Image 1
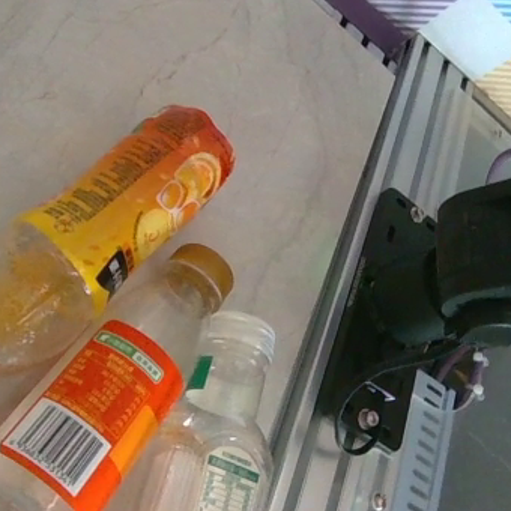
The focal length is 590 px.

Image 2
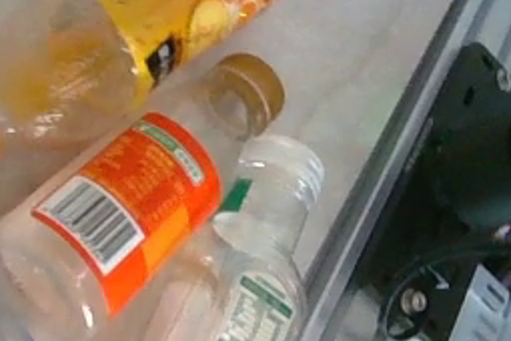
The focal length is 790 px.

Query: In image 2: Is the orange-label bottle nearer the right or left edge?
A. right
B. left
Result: B
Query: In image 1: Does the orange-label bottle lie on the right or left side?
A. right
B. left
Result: B
